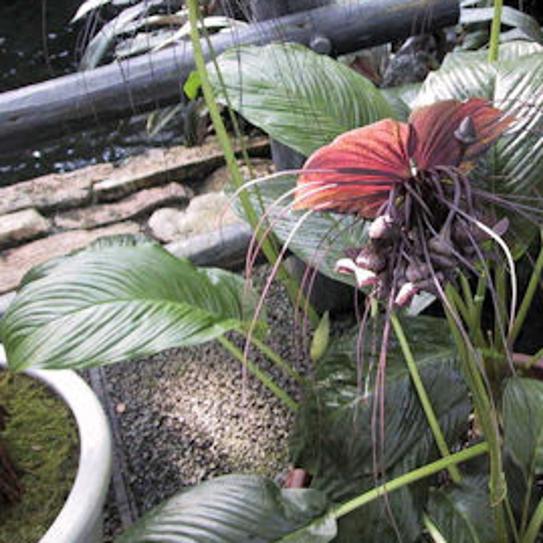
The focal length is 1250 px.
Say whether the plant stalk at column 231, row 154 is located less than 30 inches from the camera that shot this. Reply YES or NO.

NO

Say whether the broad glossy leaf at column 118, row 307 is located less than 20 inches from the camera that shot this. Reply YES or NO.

NO

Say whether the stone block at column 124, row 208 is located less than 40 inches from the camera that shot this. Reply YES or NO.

NO

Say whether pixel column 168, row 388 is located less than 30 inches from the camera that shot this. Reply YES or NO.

NO

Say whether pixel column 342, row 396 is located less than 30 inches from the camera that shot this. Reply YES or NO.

NO

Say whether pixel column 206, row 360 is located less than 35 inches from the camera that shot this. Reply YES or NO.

NO

